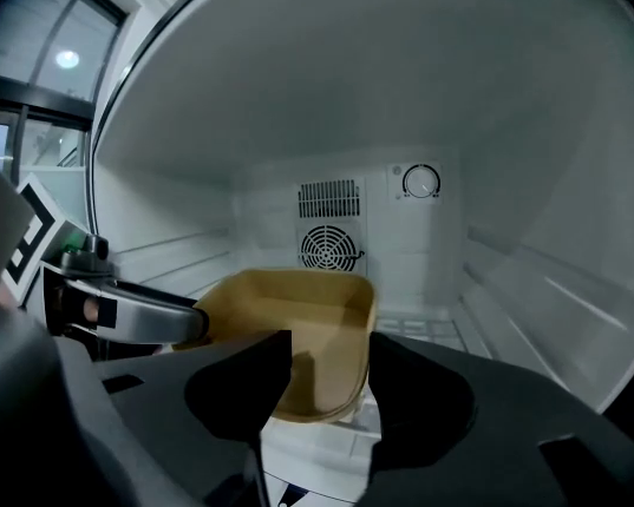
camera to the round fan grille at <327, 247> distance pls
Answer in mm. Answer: Looks like 237 mm.
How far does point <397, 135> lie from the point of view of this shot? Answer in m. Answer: About 0.150 m from the camera.
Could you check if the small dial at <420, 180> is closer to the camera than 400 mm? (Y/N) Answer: Y
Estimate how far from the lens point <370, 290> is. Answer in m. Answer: 0.127 m from the camera.
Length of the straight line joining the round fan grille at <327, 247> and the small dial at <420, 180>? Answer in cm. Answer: Straight line: 14.4 cm.
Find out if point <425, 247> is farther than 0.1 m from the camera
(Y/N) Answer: Y
